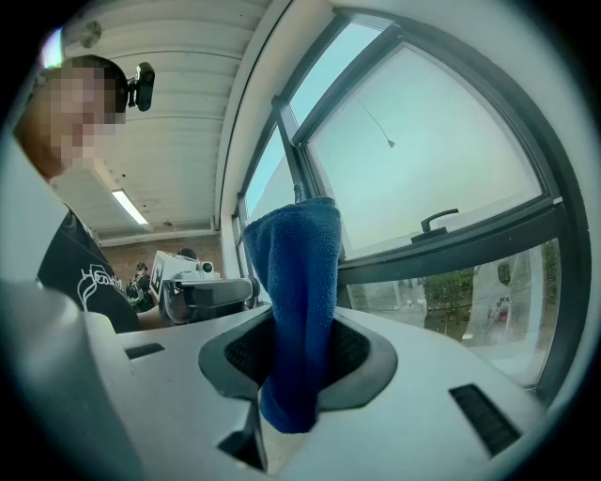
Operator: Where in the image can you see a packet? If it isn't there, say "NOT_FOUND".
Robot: NOT_FOUND
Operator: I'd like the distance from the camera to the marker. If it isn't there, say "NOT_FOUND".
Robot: NOT_FOUND
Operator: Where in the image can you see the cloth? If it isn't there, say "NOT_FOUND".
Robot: x=298, y=310
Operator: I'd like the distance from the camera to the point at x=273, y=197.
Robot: 127.7 centimeters
